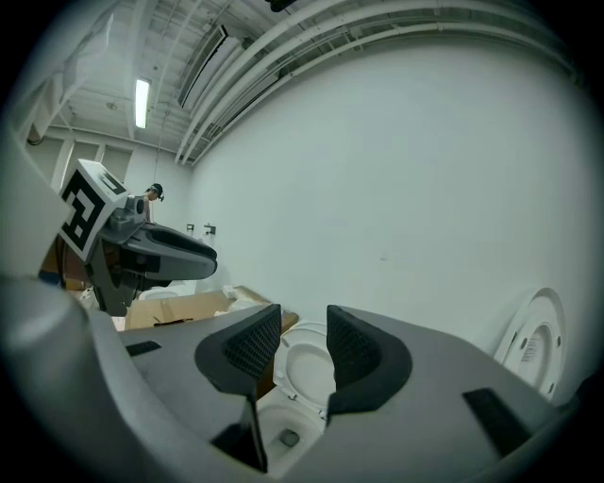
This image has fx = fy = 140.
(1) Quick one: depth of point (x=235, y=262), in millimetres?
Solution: 1211
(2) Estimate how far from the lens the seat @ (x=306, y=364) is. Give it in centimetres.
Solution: 45.0
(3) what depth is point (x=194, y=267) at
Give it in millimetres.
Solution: 127
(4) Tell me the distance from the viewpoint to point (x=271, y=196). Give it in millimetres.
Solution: 967
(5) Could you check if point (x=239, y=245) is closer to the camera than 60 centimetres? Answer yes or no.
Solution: No
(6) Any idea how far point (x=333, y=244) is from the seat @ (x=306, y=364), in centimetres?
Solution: 53.3
